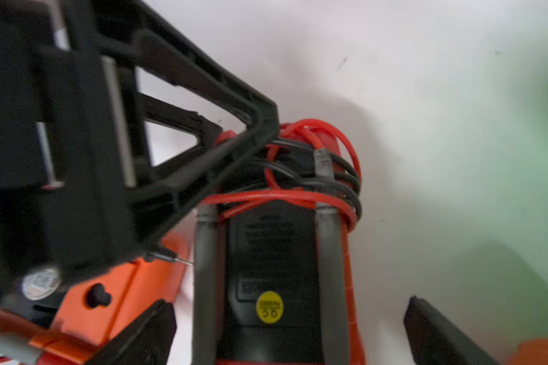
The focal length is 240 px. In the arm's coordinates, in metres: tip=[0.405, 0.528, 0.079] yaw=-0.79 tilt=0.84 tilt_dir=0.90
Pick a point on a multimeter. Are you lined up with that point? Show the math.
Multimeter: at (274, 258)
Where the gripper would land if lowered vertically: (290, 310)
Offset right in the picture ≈ -0.007 m
Offset up in the picture ≈ 0.018 m
Picture right, in the arm's axes = (cos(yaw), sin(yaw)) = (cos(-0.79), sin(-0.79)) = (0.704, -0.710)
Picture up, in the arm's axes = (-sin(yaw), cos(yaw)) = (0.710, 0.704)
Move = offset right · picture right + offset up · picture up = -0.007 · (0.704, -0.710) + 0.018 · (0.710, 0.704) = (0.008, 0.018) m
Goal = tip + move = (0.405, 0.528) + (0.008, 0.018) = (0.413, 0.546) m
Length of the move = √(0.008² + 0.018²) = 0.01970 m
Lined up (within 0.02 m)? 0.01970 < 0.02, so yes
